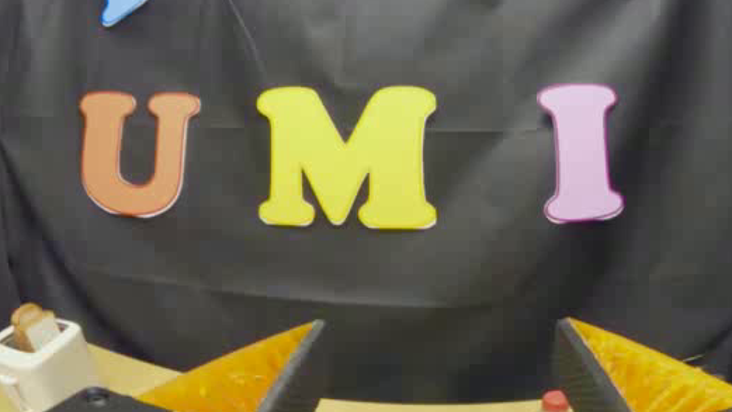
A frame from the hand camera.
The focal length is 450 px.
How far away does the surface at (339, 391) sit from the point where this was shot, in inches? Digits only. 34
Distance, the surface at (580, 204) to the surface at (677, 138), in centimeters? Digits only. 27
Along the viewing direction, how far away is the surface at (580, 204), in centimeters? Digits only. 79
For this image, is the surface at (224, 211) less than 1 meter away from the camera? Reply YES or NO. YES
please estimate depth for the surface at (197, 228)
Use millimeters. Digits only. 871
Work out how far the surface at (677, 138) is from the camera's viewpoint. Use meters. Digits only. 0.75
